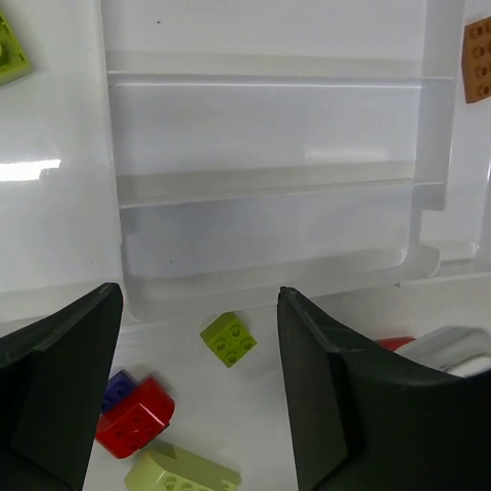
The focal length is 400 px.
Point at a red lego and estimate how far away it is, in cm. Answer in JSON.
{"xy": [143, 414], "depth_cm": 29.9}
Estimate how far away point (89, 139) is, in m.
0.269
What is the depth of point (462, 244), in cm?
39.1
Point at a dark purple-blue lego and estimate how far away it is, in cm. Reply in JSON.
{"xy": [121, 386], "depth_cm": 30.6}
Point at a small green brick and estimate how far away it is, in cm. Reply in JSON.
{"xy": [227, 337], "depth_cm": 31.6}
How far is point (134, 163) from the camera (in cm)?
27.9
